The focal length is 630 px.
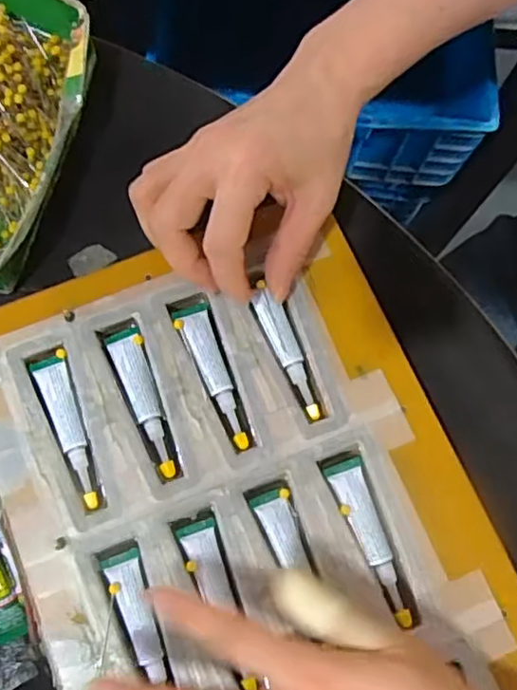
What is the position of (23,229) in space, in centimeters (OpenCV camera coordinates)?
(-13.8, -6.8, 36.5)

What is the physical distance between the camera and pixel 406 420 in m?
0.344

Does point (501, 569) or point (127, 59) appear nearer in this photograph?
point (501, 569)

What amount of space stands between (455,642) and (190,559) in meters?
0.136

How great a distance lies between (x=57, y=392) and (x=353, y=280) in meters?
0.177

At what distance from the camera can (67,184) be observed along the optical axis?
1.369ft

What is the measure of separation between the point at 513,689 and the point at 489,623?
0.032 m

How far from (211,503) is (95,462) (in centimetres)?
6.5

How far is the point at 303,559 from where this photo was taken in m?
0.317

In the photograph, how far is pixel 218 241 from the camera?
313 mm

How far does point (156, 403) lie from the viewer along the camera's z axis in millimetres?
338

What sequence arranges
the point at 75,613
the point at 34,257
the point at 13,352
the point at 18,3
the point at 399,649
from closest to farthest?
the point at 399,649, the point at 75,613, the point at 13,352, the point at 34,257, the point at 18,3

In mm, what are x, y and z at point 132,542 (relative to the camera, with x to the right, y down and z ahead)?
(-65, 101, 314)

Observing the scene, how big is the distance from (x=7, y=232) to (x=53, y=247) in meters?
0.031

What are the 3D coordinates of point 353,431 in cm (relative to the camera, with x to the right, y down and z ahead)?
(5.0, 4.6, 33.9)

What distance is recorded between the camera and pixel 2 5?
16.71 inches

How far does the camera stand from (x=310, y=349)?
0.352 meters

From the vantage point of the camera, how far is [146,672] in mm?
295

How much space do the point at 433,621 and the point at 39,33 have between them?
43.6 cm

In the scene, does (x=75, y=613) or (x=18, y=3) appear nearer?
(x=75, y=613)

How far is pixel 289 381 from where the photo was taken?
0.346 meters

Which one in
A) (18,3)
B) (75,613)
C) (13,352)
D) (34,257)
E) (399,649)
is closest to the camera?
(399,649)
